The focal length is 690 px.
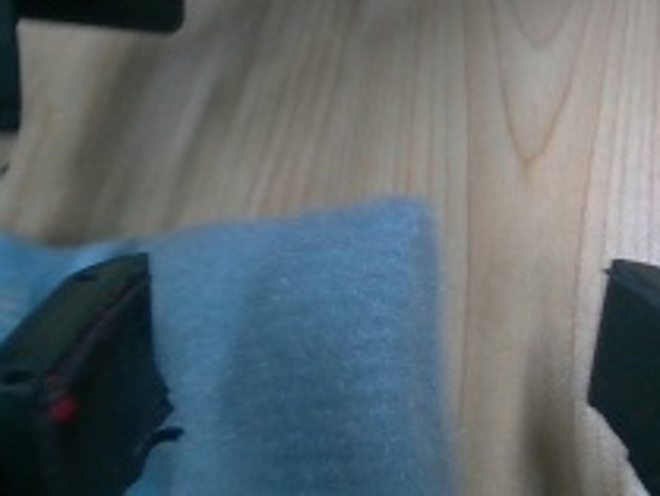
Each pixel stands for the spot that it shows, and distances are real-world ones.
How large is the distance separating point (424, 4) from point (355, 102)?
0.103 ft

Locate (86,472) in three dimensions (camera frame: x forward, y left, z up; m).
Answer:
(0.073, 0.027, -0.024)

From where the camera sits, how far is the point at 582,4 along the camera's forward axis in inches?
6.25

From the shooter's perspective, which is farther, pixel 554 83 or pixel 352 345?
pixel 554 83

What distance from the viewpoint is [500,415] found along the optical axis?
0.407 feet

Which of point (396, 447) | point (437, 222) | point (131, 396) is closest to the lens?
point (131, 396)

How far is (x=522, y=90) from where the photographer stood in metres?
0.153

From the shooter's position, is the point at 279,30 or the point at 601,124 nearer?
the point at 601,124

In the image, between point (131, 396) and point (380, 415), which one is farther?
point (380, 415)

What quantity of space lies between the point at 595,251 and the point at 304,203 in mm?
62

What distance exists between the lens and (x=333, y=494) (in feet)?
0.386

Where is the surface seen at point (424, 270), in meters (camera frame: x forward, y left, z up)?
(0.137, -0.019, -0.005)

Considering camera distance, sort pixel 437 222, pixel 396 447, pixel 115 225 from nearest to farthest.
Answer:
pixel 396 447, pixel 437 222, pixel 115 225

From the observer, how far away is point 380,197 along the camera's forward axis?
0.150m

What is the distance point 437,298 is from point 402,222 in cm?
1.7

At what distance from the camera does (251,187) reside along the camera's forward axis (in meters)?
0.160

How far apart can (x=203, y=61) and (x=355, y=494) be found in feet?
0.390

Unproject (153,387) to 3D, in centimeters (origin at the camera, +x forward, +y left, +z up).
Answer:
(9.5, 2.5, -2.0)

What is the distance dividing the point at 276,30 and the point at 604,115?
0.277 ft

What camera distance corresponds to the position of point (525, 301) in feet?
0.433

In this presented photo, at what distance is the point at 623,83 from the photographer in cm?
14.7

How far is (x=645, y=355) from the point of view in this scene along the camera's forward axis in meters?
0.087

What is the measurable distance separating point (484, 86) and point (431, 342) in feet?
0.201
